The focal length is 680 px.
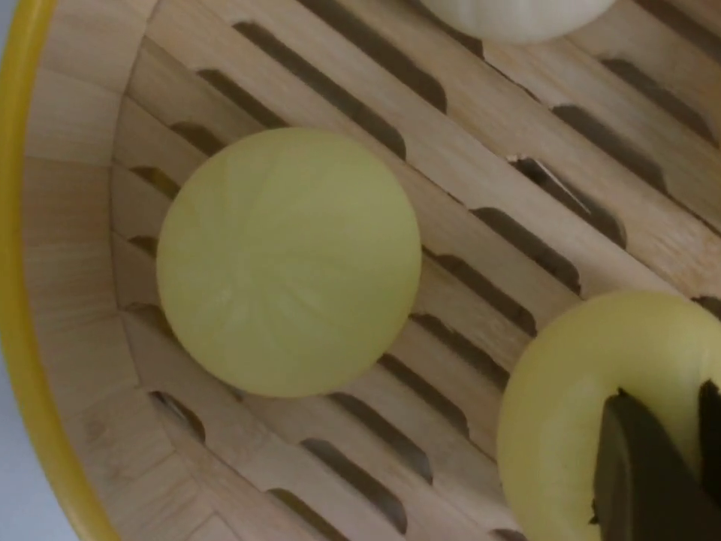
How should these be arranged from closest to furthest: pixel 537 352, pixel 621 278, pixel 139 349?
pixel 537 352 → pixel 621 278 → pixel 139 349

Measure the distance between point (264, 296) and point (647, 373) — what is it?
0.229 feet

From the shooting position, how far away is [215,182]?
139mm

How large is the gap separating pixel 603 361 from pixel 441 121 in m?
0.067

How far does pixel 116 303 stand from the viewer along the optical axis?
167 millimetres

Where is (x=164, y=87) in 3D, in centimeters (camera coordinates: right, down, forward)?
(-4.6, -4.3, 16.5)

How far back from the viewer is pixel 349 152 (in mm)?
133

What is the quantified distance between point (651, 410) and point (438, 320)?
2.26 inches

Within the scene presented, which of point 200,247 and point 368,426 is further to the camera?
point 368,426

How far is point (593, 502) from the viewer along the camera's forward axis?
11.4cm

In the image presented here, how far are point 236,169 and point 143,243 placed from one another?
46 millimetres

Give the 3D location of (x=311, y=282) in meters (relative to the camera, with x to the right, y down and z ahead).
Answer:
(-0.009, 0.002, 0.129)

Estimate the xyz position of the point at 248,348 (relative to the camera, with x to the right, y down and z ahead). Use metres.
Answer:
(-0.022, 0.015, 0.135)

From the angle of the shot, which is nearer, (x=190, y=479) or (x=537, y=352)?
(x=537, y=352)

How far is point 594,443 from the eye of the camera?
114 millimetres

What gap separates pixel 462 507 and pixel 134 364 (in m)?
0.085

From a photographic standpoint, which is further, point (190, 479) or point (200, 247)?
point (190, 479)

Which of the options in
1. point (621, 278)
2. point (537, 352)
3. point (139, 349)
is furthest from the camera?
point (139, 349)

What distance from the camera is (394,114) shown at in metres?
0.155

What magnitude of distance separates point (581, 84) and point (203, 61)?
3.40 inches

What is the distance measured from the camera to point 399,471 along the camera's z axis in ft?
0.522

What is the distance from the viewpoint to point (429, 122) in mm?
153

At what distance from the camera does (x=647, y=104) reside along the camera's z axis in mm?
142
